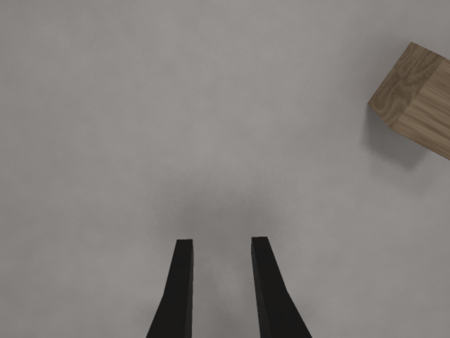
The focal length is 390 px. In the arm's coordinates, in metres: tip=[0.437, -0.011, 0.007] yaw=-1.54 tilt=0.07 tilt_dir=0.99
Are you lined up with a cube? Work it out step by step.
Cube: pixel (418, 98)
Going straight down, the gripper lands at: (224, 188)
Error right in the picture ≈ 0.072 m
Error up in the picture ≈ 0.057 m
Picture right, in the arm's axes = (cos(yaw), sin(yaw)) = (cos(-1.54), sin(-1.54)) = (0.031, -1.000)
Picture up, in the arm's axes = (-sin(yaw), cos(yaw)) = (1.000, 0.031)
Move = error right × picture right + error up × picture up = 0.072 × (0.031, -1.000) + 0.057 × (1.000, 0.031) = (0.059, -0.070) m
Goal = tip + move = (0.437, -0.011) + (0.059, -0.070) = (0.496, -0.081) m
Distance to move = √(0.059² + (-0.070)²) = 0.092 m
Lined up (within 0.02 m)? 0.092 ≥ 0.02, so no
